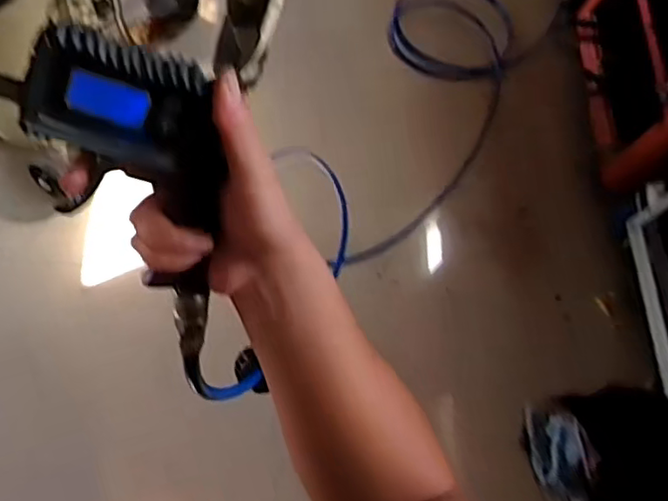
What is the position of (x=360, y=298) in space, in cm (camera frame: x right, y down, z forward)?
(6.3, 14.2, 192.6)

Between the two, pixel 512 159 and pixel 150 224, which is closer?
pixel 150 224

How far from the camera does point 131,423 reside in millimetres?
1403

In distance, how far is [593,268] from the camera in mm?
1862

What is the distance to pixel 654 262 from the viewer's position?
6.011ft

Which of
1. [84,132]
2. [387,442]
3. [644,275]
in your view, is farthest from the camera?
[644,275]

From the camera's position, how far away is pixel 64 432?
1391 millimetres

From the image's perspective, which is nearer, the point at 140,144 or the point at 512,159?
the point at 140,144

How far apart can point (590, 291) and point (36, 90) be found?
1.754 meters

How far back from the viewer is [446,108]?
6.934 feet

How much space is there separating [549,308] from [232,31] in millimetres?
1136

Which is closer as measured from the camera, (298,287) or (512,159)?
(298,287)

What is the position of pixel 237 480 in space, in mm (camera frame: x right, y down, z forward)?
(-220, 516, 1403)

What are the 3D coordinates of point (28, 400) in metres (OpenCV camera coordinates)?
(-0.731, 0.360, 1.411)

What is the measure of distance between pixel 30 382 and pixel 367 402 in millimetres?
1257

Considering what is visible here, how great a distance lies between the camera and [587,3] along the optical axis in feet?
6.983

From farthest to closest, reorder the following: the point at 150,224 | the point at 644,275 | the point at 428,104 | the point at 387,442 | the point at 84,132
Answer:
the point at 428,104, the point at 644,275, the point at 387,442, the point at 150,224, the point at 84,132

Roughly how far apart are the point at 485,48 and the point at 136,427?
1595 millimetres

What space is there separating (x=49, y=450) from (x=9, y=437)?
0.103 metres

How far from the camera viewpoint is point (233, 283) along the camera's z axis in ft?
1.301

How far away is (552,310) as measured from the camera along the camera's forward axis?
1881 mm

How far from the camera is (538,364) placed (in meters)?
1.933

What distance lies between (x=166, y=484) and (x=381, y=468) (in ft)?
3.593
